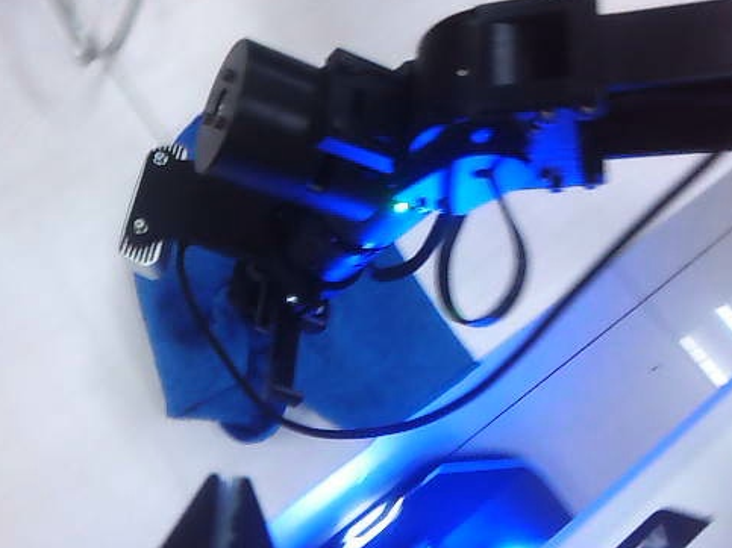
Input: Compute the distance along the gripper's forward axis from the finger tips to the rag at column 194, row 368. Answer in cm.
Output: 25.1
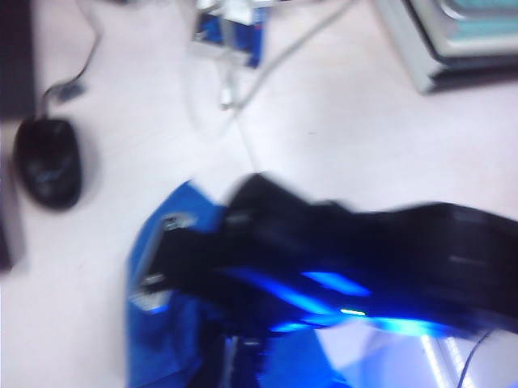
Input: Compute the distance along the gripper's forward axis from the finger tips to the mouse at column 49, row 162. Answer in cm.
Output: 27.9
